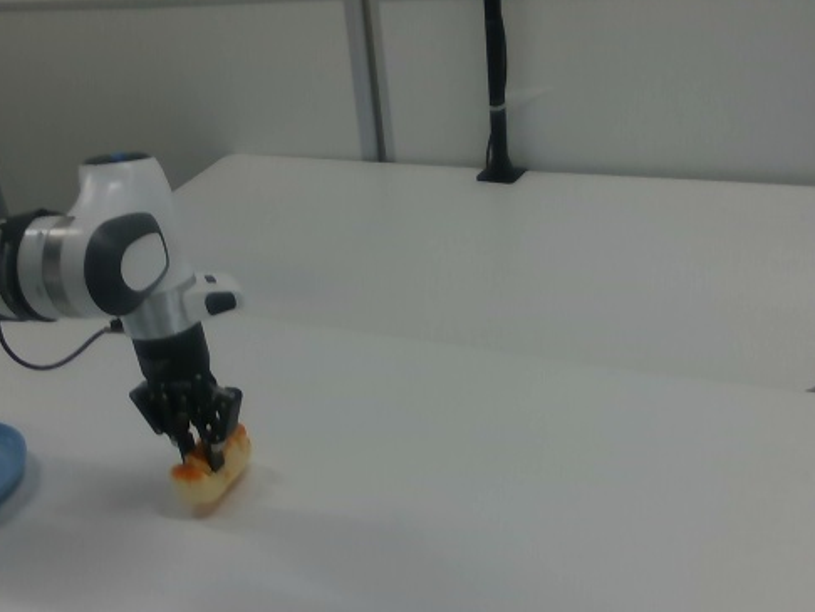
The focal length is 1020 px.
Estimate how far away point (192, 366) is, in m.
1.07
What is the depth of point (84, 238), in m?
0.91
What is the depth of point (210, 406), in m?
1.12
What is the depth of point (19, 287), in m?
0.93
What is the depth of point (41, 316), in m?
0.96
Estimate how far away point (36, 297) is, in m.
0.93
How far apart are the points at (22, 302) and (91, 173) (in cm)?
13.8
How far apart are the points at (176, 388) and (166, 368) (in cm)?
4.6
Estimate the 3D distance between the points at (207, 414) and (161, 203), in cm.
24.3
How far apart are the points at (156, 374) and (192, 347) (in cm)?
4.6
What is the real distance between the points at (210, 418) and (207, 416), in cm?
0.6
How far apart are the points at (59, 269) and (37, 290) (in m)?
0.04
